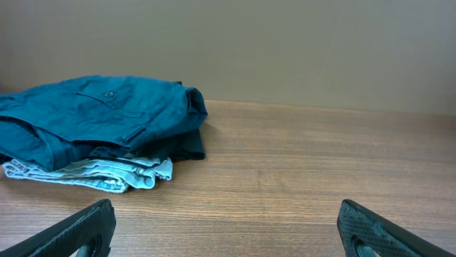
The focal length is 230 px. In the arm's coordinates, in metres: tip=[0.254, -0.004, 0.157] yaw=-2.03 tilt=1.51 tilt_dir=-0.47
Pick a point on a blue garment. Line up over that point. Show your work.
Blue garment: pixel (108, 175)
Where the gripper would land: below the picture
Offset right in the picture: about -0.147 m
Offset up in the picture: about 0.168 m
Picture right, in the arm's axes = (cos(yaw), sin(yaw)) = (cos(-2.03), sin(-2.03)) = (-0.443, -0.896)
Picture up, in the arm's axes = (-sin(yaw), cos(yaw)) = (0.896, -0.443)
Move = offset right * picture right + offset up * picture up = -0.147 * (-0.443, -0.896) + 0.168 * (0.896, -0.443) = (0.216, 0.057) m
New position = tip + move = (0.254, -0.004) + (0.216, 0.057) = (0.470, 0.053) m
Distance to move = sqrt(0.216^2 + 0.057^2) = 0.223 m
Lined up to begin with (within 0.02 m)? 0.223 >= 0.02, so no
